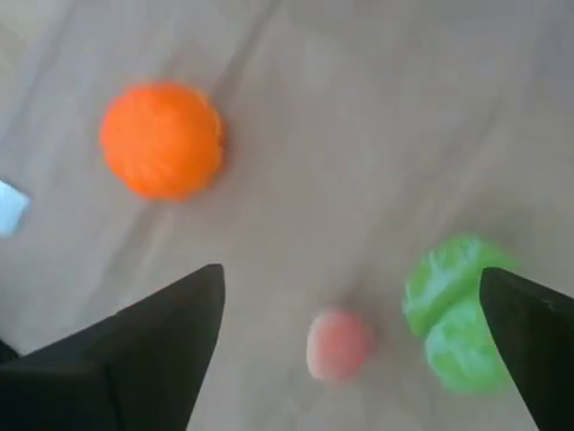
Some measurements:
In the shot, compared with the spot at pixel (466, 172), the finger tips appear lower.
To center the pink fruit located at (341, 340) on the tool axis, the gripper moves 0.3 centimeters left and 5.1 centimeters down.
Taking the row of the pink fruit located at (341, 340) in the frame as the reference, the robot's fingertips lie above it.
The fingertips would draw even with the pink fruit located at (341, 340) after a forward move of 4.0 centimeters.
